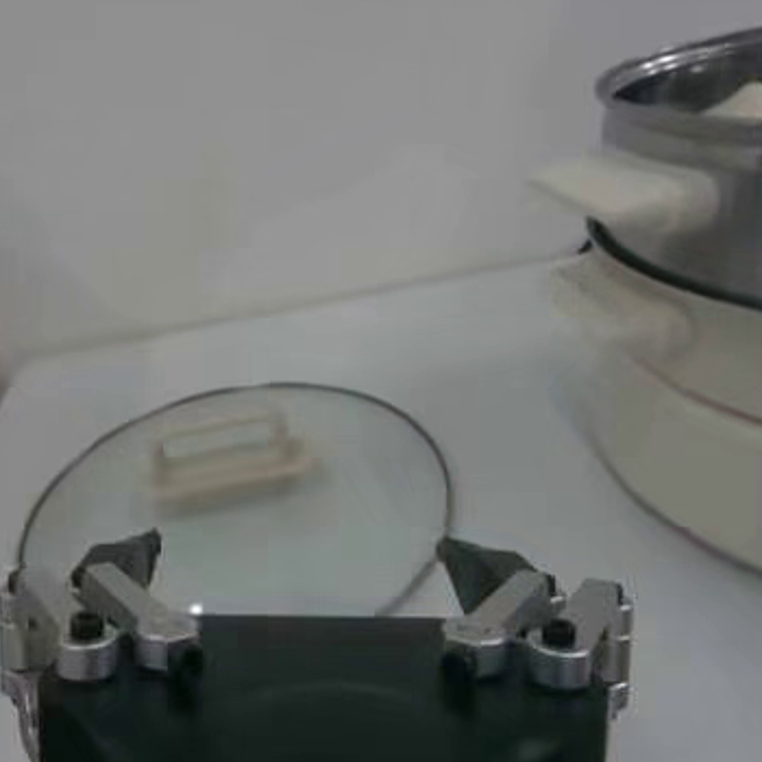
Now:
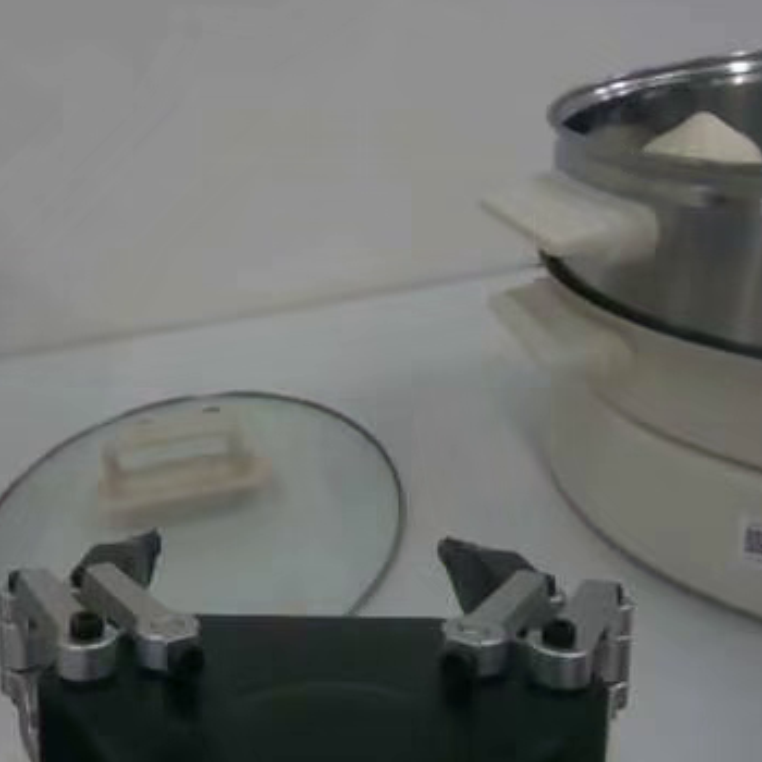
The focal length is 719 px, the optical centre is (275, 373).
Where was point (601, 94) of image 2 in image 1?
[649, 68]
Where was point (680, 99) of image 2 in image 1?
[730, 71]
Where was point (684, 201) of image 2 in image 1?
[742, 164]
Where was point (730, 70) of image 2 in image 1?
out of view
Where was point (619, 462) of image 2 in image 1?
[675, 439]
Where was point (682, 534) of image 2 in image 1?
[744, 511]
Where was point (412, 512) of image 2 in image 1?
[460, 497]
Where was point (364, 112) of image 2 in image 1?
[399, 100]
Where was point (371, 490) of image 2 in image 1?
[417, 476]
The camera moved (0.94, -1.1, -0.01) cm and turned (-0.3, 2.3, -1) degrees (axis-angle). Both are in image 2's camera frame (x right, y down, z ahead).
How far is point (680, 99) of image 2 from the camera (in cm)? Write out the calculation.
In image 1: (730, 71)
Lens distortion: small
Without the rotation = (730, 71) rotated by (0.3, -2.3, 1) degrees = (697, 81)
Disparity in y = 81 - 99 = -18 px
Pixels from centre = 81 - 373 = -292 px
Depth = (focal length · move down - pixels from centre · move ahead) / disparity = (719 · (-1.1) - (-292) · (-0.01)) / (-18) = (-790.9 - 2.92) / (-18) = -793.82 / (-18) = 44.1 cm
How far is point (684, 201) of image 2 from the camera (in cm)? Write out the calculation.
In image 1: (742, 164)
Lens distortion: small
Without the rotation = (742, 164) rotated by (0.3, -2.3, 1) degrees = (706, 173)
Disparity in y = 173 - 201 = -28 px
Pixels from centre = 173 - 373 = -200 px
Depth = (focal length · move down - pixels from centre · move ahead) / disparity = (719 · (-1.1) - (-200) · (-0.01)) / (-28) = (-790.9 - 2) / (-28) = -792.9 / (-28) = 28.3 cm
